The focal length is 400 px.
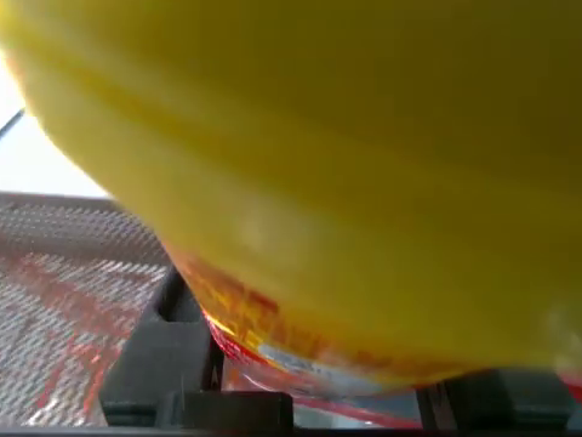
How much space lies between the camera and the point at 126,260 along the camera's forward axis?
15.78 inches

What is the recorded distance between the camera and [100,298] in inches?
15.06

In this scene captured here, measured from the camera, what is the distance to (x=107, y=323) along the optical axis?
368mm

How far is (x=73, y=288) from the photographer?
1.270 feet

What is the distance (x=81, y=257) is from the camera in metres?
0.40

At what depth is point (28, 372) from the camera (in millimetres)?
339

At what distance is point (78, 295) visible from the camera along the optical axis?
1.258 ft

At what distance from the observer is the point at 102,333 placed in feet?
1.19
